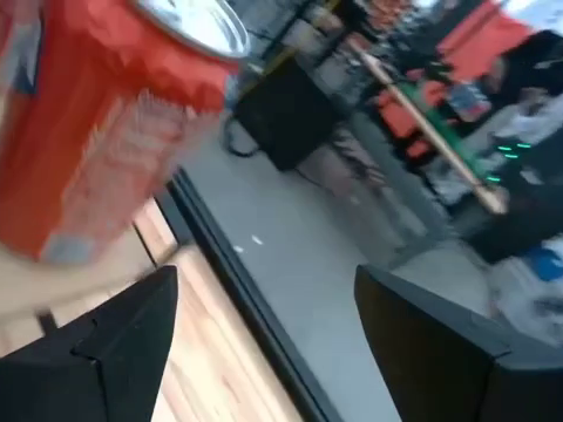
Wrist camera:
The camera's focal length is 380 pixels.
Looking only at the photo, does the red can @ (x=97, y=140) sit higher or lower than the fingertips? Higher
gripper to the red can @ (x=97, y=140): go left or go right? Left
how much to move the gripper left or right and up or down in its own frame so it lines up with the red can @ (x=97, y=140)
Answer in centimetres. 5.4 centimetres to the left; 3.5 centimetres up
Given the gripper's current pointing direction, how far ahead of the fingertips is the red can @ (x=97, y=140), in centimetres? Roughly 2.6 centimetres
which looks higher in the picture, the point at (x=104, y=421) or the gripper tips The gripper tips
